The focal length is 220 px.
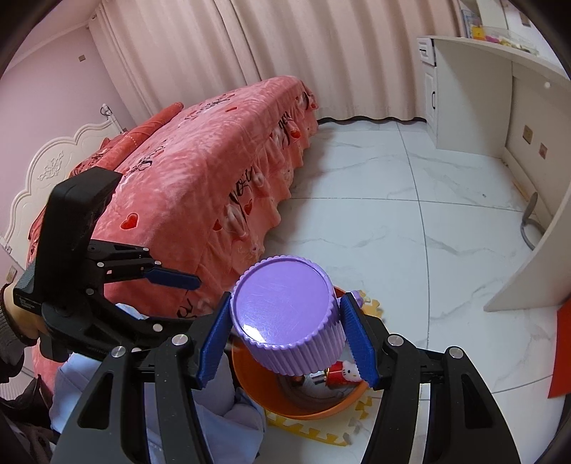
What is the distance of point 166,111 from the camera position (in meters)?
1.31

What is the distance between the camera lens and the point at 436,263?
645mm

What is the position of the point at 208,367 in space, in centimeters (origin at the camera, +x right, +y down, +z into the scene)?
(-2.8, 4.7, 7.0)

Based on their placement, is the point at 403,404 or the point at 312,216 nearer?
the point at 403,404

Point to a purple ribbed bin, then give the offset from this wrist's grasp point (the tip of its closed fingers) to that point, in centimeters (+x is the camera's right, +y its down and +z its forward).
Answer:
(286, 318), offset (0.0, -0.1, -3.0)

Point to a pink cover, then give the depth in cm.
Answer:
[186,185], 46.7 cm

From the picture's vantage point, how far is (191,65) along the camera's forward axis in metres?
1.31

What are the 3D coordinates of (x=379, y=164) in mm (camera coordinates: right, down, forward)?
(517, -429, 1076)

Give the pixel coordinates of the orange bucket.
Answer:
[311, 410]

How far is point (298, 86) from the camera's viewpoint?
1.01m

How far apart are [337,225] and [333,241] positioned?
0.09 metres

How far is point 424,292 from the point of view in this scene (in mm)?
601

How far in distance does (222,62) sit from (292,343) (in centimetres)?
196.7

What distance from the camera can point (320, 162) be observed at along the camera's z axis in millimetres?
1227

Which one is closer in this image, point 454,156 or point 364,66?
point 454,156

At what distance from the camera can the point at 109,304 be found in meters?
0.12

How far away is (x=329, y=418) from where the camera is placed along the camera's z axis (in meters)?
0.41

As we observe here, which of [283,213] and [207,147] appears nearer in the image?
[207,147]

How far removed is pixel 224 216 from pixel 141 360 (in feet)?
1.81

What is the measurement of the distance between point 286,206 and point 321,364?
97.5cm
